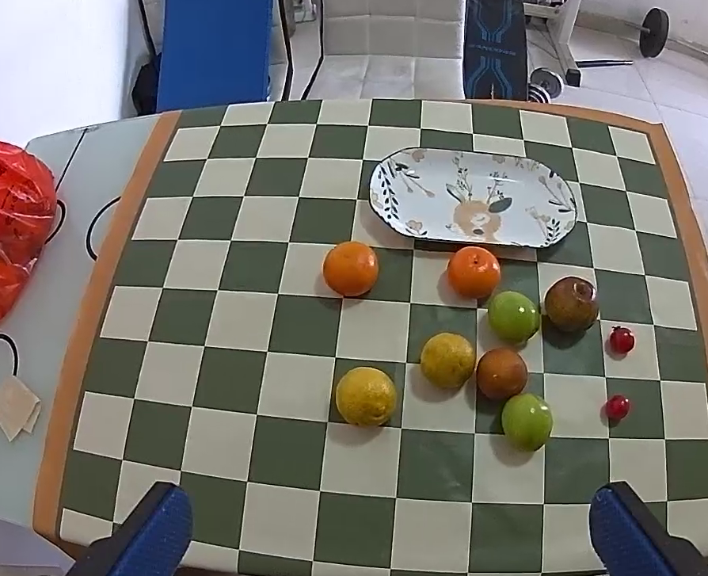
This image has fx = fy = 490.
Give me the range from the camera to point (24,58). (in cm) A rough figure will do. About 73 cm from the camera.
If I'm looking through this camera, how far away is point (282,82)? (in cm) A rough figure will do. Approximately 126 cm.
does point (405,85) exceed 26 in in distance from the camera yes
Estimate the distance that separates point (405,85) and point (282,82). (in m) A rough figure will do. About 0.34 m apart.
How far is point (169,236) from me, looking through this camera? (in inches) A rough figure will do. The depth is 25 in.
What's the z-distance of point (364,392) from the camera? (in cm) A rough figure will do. The camera is 47 cm from point (364,392).
